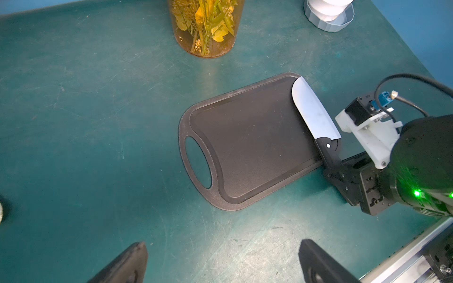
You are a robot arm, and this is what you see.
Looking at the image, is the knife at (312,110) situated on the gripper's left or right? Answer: right
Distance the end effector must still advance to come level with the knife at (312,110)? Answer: about 26.6 cm
